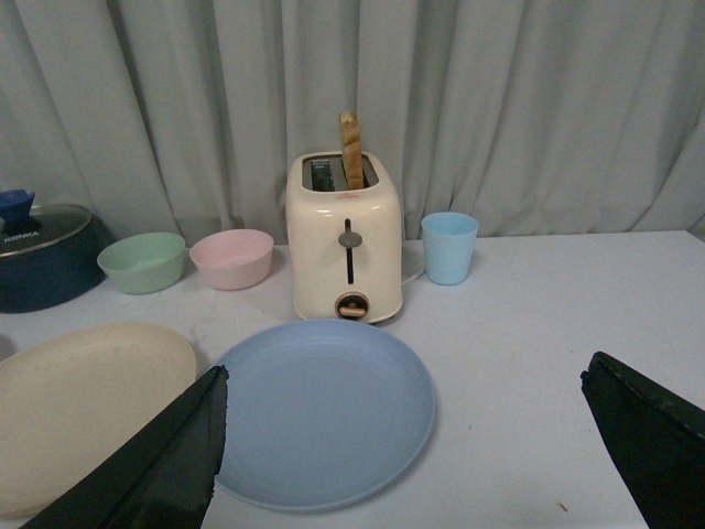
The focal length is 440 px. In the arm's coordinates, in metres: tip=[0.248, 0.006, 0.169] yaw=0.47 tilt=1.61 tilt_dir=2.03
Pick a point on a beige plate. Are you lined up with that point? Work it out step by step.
Beige plate: at (83, 409)
Where the gripper would land if lowered vertically: below the image
Error right in the image ~ -0.285 m
Error up in the image ~ 0.241 m
Image right, in the arm's axes = (cos(yaw), sin(yaw)) = (cos(0.47), sin(0.47)) = (0.892, 0.453)
Image up, in the arm's axes = (-sin(yaw), cos(yaw)) = (-0.453, 0.892)
Move = error right * image right + error up * image up = -0.285 * (0.892, 0.453) + 0.241 * (-0.453, 0.892) = (-0.363, 0.086) m
New position = tip + move = (0.248, 0.006) + (-0.363, 0.086) = (-0.115, 0.092) m
Distance to move = sqrt((-0.363)**2 + 0.086**2) = 0.373 m
Lined up (within 0.02 m)? 0.373 >= 0.02, so no
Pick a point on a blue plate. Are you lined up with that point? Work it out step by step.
Blue plate: at (321, 411)
Where the gripper would land if lowered vertically: below the image
Error right in the image ~ -0.046 m
Error up in the image ~ 0.233 m
Image right, in the arm's axes = (cos(yaw), sin(yaw)) = (cos(0.47), sin(0.47)) = (0.892, 0.453)
Image up, in the arm's axes = (-sin(yaw), cos(yaw)) = (-0.453, 0.892)
Move = error right * image right + error up * image up = -0.046 * (0.892, 0.453) + 0.233 * (-0.453, 0.892) = (-0.147, 0.187) m
New position = tip + move = (0.248, 0.006) + (-0.147, 0.187) = (0.101, 0.193) m
Distance to move = sqrt((-0.147)**2 + 0.187**2) = 0.238 m
Lined up (within 0.02 m)? 0.238 >= 0.02, so no
